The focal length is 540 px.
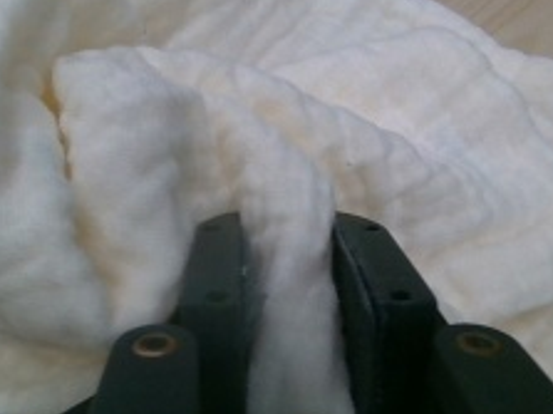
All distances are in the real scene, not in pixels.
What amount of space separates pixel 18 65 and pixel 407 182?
7.7cm

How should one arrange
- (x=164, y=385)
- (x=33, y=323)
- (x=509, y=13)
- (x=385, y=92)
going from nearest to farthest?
1. (x=164, y=385)
2. (x=33, y=323)
3. (x=385, y=92)
4. (x=509, y=13)

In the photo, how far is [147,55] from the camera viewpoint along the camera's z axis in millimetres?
116

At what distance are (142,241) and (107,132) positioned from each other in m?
0.021

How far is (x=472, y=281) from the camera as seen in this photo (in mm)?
102

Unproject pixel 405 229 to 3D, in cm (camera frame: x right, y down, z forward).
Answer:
(2.5, 0.4, 10.7)

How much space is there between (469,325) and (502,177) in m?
0.059

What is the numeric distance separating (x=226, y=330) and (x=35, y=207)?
0.129 feet

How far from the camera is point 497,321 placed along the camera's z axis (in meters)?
0.100

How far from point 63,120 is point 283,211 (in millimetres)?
44

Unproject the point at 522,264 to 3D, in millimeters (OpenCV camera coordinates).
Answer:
(46, 11, 105)

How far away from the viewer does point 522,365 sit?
6.6 cm

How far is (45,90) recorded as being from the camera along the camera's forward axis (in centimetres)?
10.0

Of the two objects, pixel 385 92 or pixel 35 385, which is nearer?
pixel 35 385

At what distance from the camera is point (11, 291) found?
0.081 meters

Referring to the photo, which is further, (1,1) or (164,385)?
(1,1)

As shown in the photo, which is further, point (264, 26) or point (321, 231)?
point (264, 26)

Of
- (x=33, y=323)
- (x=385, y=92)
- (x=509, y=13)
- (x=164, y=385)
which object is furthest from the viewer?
(x=509, y=13)

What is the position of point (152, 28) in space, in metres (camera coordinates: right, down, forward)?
(-0.029, -0.042, 0.125)

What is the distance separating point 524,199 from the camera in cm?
11.9

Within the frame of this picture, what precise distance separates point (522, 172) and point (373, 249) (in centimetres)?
5.5

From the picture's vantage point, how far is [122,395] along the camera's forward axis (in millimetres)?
59

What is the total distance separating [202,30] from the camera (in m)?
0.132
